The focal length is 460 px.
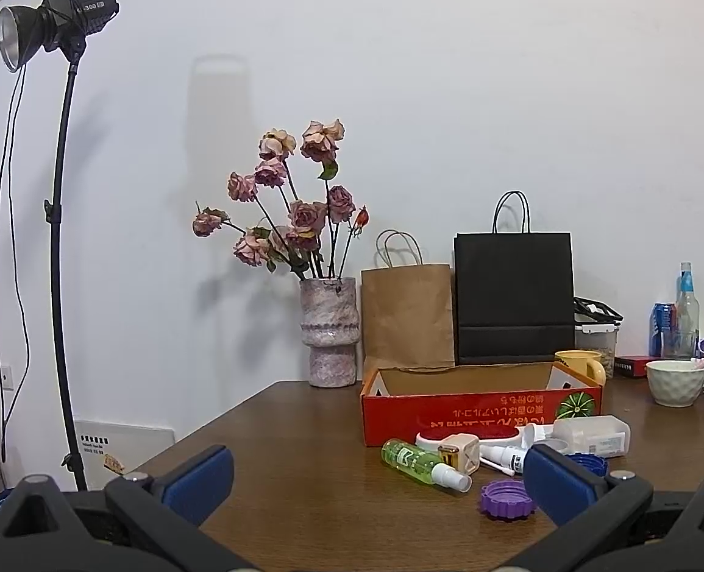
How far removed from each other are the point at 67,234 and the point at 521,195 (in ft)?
4.405

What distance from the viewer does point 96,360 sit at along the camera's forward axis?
4.068 ft

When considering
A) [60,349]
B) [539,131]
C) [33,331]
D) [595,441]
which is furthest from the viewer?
[33,331]

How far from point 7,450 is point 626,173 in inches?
90.10

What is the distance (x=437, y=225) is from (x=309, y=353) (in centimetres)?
43.9

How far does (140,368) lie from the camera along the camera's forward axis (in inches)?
47.58

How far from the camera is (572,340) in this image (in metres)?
0.880

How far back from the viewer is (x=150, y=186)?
3.957 feet

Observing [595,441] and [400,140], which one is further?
[400,140]

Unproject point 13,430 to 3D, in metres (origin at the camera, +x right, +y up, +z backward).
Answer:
(-1.320, -0.506, -1.330)

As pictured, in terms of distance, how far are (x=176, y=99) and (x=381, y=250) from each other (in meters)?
0.765

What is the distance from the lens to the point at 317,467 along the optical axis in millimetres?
514

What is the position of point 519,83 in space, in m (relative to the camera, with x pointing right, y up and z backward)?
(0.409, 0.523, -1.017)

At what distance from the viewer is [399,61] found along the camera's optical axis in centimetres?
107.6

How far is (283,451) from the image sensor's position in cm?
57.3

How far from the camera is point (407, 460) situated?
18.26 inches

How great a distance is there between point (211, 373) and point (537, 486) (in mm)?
1150

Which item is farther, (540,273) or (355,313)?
(355,313)

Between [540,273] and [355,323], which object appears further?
[355,323]

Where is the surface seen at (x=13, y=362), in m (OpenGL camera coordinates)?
(-1.255, -0.238, -1.321)

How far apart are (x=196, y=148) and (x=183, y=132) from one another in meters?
0.076

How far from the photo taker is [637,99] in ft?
3.126

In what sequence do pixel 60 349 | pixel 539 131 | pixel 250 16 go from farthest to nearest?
pixel 250 16 > pixel 539 131 > pixel 60 349
